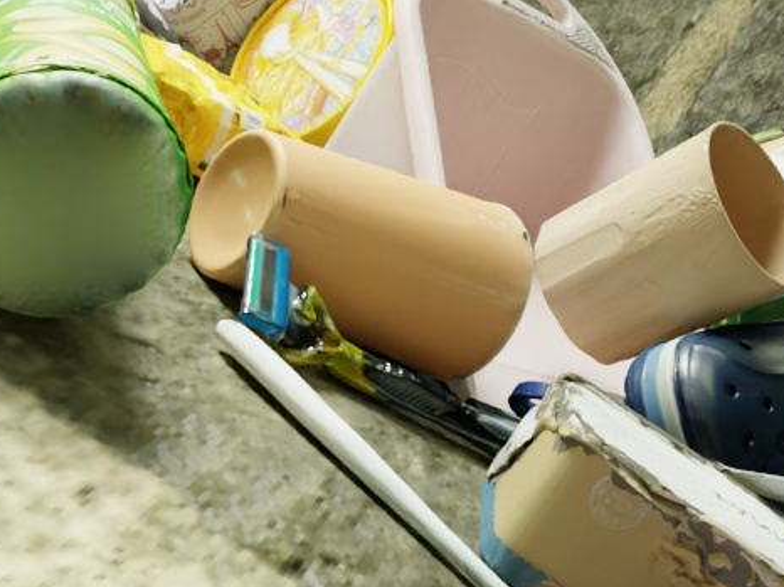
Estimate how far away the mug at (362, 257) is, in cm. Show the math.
Opposite edges: (192, 199), (524, 309)
True size ≈ 13.8 cm
Apparent size = √((524 - 192)² + (309 - 199)²) = 350 px
Focal length ≈ 1540 px
Depth = focal length · true size / apparent size = 1540 · 13.8 / 350 = 60.7 cm
